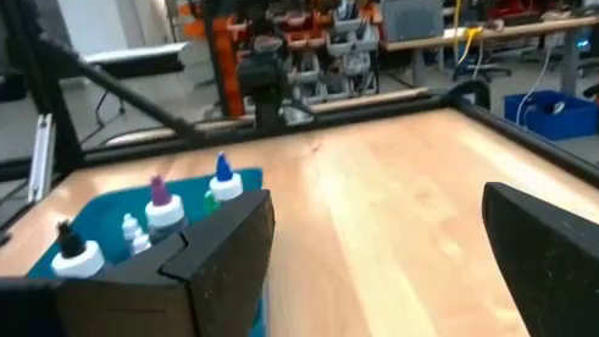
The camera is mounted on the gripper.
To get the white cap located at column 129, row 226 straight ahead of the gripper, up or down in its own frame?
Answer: down
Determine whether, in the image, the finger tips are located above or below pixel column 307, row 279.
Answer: above
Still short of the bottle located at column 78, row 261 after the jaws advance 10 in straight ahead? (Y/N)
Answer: N
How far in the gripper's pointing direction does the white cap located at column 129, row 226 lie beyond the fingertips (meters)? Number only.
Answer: 0.250
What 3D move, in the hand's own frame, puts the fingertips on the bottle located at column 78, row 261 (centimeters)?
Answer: left by 18.2, down by 11.1 and forward by 10.6
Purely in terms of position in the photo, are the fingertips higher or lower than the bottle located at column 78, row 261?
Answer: higher
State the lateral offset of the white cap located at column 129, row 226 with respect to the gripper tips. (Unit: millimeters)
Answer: left by 238
